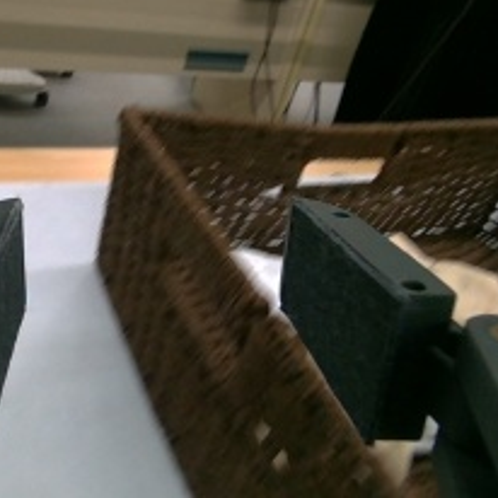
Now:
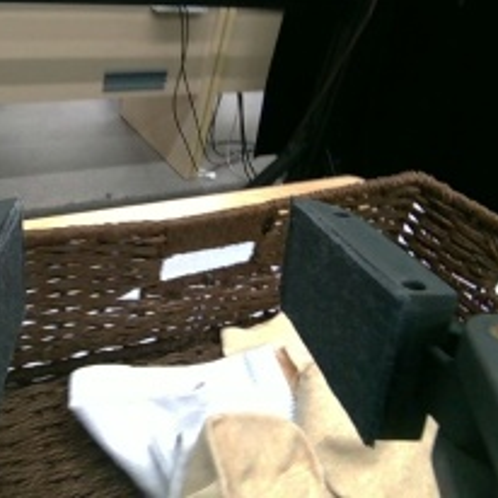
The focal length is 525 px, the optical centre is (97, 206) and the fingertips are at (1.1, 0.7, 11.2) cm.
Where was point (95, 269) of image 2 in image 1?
[250, 160]
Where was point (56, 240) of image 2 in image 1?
[227, 126]
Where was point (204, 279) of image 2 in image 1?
[336, 189]
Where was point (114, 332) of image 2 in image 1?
[254, 225]
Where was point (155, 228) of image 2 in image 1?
[306, 131]
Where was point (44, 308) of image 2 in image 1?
[204, 189]
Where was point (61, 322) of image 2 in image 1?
[217, 206]
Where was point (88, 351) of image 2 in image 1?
[228, 241]
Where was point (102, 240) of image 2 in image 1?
[261, 134]
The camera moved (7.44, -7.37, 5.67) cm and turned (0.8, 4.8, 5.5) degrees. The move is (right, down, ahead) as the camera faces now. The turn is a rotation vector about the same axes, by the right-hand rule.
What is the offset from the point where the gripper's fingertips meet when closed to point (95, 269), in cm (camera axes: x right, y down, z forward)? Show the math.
Match in image 1: (250, 160)
Lens distortion: small
Corrected for the turn = (250, 160) rotated by (-0.8, -4.8, -5.5) degrees = (199, 156)
Parallax in y = 156 − 269 = -113 px
Pixels from centre = 156 − 206 = -50 px
Depth = (focal length × move down − pixels from centre × move ahead) ÷ parallax = (525 × (-7.37) − (-50) × 5.67) ÷ (-113) = (-3869.25 − (-283.5)) ÷ (-113) = -3585.75 ÷ (-113) = 31.7 cm
Right of the camera = (x − centre x) × depth ÷ focal length = (95 − 97) × 31.7 ÷ 525 = -0.1 cm
Down from the camera = (y − centre y) × depth ÷ focal length = (269 − 206) × 31.7 ÷ 525 = 3.8 cm
From the fingertips = (right, down, depth) − fingertips = (-0.1, 3.8, 31.7) − (1.1, 0.7, 11.2) = (-1.2, 3.1, 20.5) cm
Would closing now pinch that exact spot? no
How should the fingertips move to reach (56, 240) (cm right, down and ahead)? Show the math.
Match in image 1: (227, 126)
Lens distortion: small
Corrected for the turn = (227, 126) rotated by (-0.8, -4.8, -5.5) degrees = (173, 125)
Parallax in x = 173 − 56 = 117 px
Pixels from centre = 173 − 97 = 76 px
Depth = (focal length × move right − pixels from centre × move ahead) ÷ parallax = (525 × 7.44 − 76 × 5.67) ÷ 117 = (3906 − 430.92) ÷ 117 = 3475.08 ÷ 117 = 29.7 cm
Right of the camera = (x − centre x) × depth ÷ focal length = (56 − 97) × 29.7 ÷ 525 = -2.3 cm
Down from the camera = (y − centre y) × depth ÷ focal length = (240 − 206) × 29.7 ÷ 525 = 1.9 cm
From the fingertips = (right, down, depth) − fingertips = (-2.3, 1.9, 29.7) − (1.1, 0.7, 11.2) = (-3.4, 1.2, 18.5) cm
Would closing now pinch that exact spot? no
